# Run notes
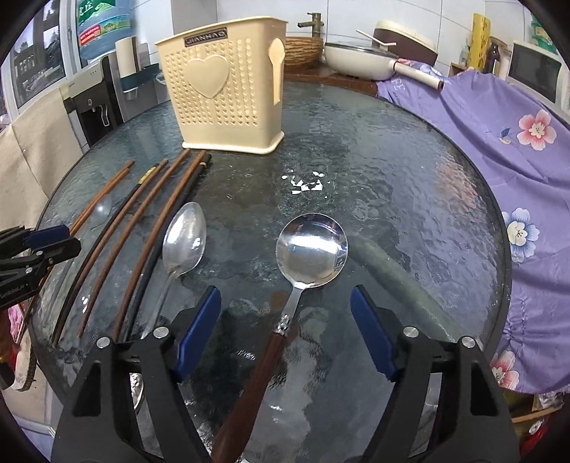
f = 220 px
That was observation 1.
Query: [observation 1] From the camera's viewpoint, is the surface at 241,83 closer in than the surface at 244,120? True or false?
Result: True.
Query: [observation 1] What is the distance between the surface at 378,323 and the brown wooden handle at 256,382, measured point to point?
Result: 6.7 cm.
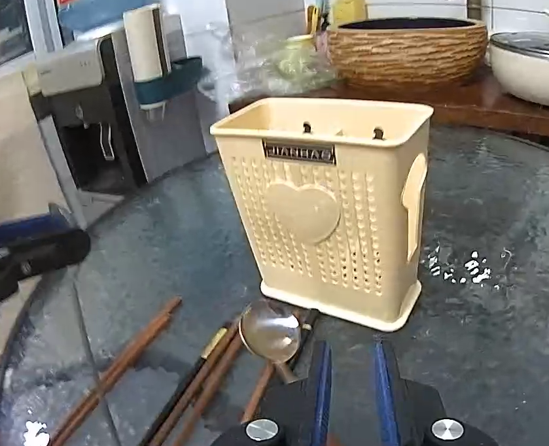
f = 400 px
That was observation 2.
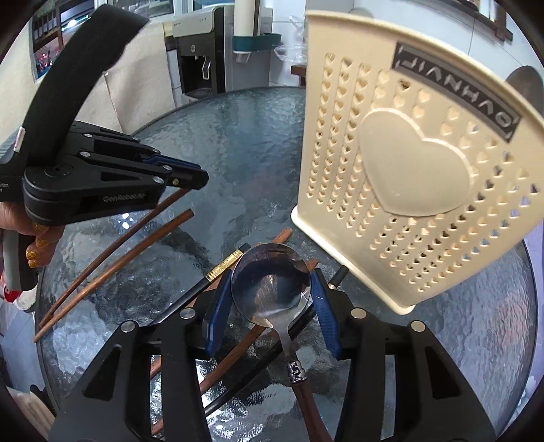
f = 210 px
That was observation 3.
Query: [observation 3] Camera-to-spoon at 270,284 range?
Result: 11.5 cm.
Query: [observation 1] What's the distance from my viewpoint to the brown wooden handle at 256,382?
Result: 9.2 cm.
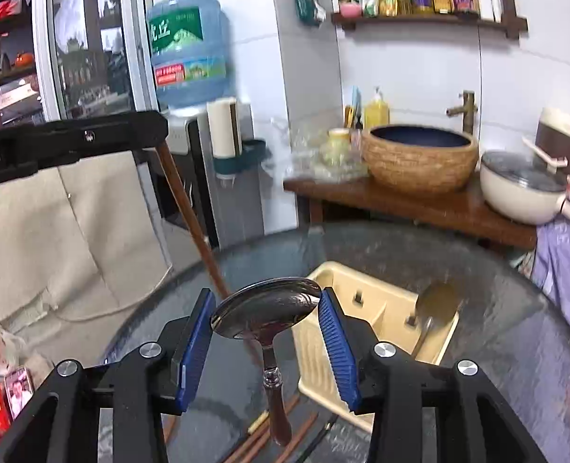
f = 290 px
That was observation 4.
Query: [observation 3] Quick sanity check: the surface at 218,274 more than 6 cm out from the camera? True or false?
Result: True.
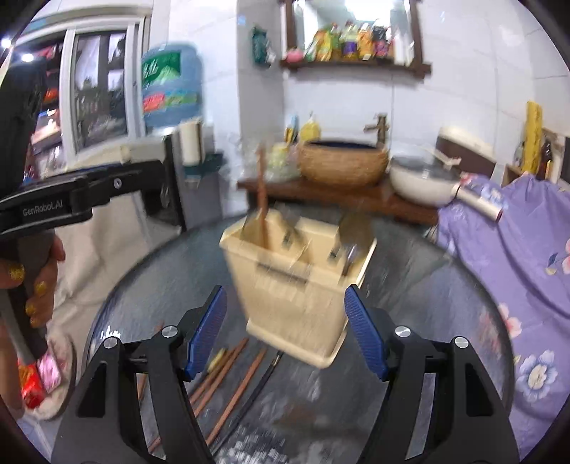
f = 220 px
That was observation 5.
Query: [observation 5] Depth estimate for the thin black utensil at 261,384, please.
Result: 21.7 cm.
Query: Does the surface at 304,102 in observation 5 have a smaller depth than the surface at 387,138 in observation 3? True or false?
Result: False.
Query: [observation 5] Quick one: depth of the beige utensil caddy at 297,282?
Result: 18.1 cm.
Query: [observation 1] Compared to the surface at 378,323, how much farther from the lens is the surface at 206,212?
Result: 10.4 cm.
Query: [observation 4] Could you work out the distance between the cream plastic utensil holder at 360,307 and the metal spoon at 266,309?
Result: 18.8 cm.
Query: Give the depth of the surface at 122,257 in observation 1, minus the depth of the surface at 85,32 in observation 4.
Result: -55.2 cm.
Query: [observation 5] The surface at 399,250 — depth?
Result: 44.4 cm.
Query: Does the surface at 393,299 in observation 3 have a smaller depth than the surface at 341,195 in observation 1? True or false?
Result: True.
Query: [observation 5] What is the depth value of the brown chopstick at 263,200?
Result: 25.4 cm.
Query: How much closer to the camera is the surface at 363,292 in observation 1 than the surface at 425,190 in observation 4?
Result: 62.3 cm.
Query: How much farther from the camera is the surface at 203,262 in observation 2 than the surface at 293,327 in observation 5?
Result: 19.2 cm.
